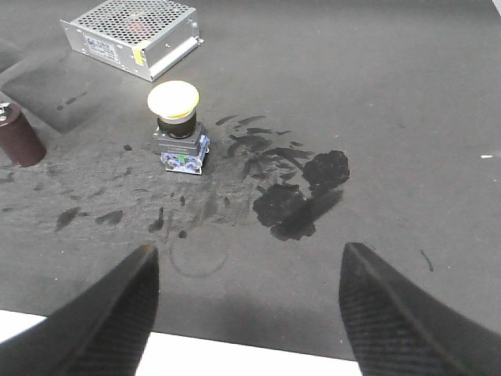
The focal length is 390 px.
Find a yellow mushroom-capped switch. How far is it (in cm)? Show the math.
Pixel: (173, 101)
Endpoints: (152, 89), (194, 110)
Apparent span = sqrt((194 - 152)^2 + (110 - 89)^2) = 47 px
Real span ≈ 3.7 cm
Depth = focal length * real span / apparent span = 390 * 3.7 / 47 = 30.7 cm
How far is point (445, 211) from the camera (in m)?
0.311
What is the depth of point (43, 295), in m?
0.274
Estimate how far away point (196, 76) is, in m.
0.434
